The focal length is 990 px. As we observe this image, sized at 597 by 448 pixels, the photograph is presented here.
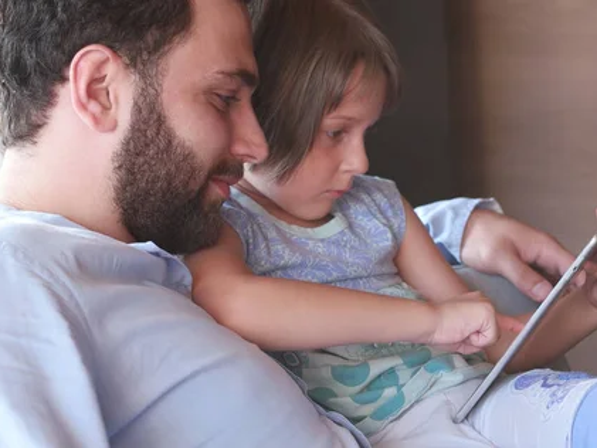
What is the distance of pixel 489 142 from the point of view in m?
2.63

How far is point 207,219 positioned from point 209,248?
0.04m

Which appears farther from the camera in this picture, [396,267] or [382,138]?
[382,138]

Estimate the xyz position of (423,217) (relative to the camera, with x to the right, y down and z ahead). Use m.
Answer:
(0.20, -0.01, 1.63)

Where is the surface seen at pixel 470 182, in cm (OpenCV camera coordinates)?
(46, -11, 266)

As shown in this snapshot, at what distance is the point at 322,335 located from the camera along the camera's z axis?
3.48 ft

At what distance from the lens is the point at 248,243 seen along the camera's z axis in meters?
1.20

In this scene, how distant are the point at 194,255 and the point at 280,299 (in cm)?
11

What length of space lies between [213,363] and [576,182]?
1.83m

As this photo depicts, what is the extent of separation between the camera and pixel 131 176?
99cm

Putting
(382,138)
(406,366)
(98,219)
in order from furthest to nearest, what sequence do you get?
(382,138)
(406,366)
(98,219)

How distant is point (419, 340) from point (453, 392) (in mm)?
160

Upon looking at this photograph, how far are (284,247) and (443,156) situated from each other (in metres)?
1.45

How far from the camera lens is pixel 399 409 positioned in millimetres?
1189

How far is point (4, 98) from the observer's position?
103cm

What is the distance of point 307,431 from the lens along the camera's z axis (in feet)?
3.08

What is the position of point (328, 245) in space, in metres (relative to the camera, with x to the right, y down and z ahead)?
(0.04, 0.03, 1.27)

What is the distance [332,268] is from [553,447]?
1.14ft

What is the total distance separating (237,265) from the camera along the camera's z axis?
1.08 metres

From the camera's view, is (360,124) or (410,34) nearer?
(360,124)

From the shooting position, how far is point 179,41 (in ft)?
3.29

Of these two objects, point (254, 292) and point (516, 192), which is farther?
point (516, 192)

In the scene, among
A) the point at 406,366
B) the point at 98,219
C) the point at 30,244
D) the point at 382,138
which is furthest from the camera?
the point at 382,138
